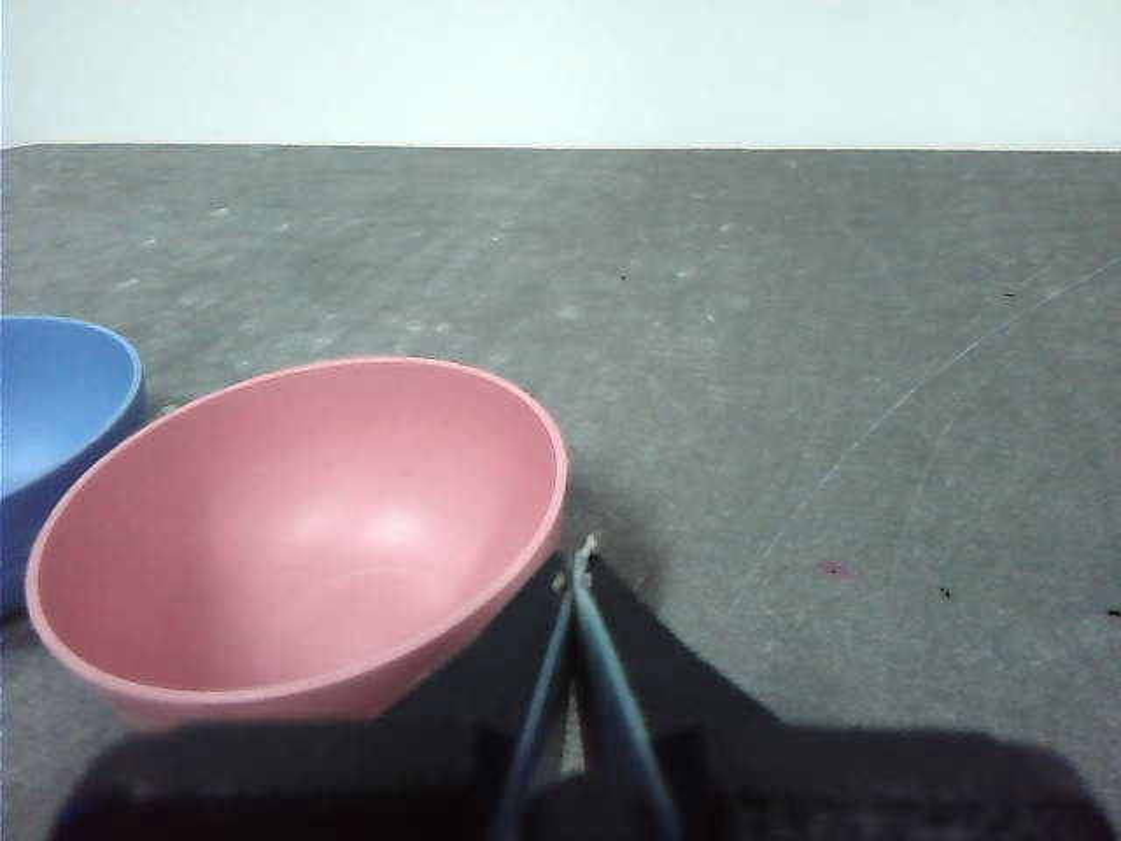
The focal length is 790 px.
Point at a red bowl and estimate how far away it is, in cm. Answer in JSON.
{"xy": [305, 528], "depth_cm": 29.5}
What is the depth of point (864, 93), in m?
0.692
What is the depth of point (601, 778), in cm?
7.1
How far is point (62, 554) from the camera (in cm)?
22.3
